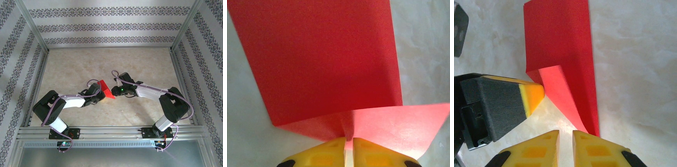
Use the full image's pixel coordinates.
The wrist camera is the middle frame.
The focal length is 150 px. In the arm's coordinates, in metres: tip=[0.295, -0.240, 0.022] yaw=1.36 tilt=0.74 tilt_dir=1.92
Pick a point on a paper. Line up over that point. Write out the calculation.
Paper: at (324, 53)
Spot straight below the gripper: (342, 140)
Error right in the image ≈ -0.013 m
Error up in the image ≈ 0.055 m
Image right, in the arm's axes = (cos(yaw), sin(yaw)) = (cos(1.36), sin(1.36)) = (0.209, 0.978)
Image up, in the arm's axes = (-sin(yaw), cos(yaw)) = (-0.978, 0.209)
Move = error right × image right + error up × image up = -0.013 × (0.209, 0.978) + 0.055 × (-0.978, 0.209) = (-0.057, -0.001) m
Goal = tip + move = (0.295, -0.240) + (-0.057, -0.001) = (0.238, -0.241) m
Distance to move = √((-0.057)² + (-0.001)²) = 0.057 m
Lined up before moving (within 0.02 m)? 0.057 ≥ 0.02, so no
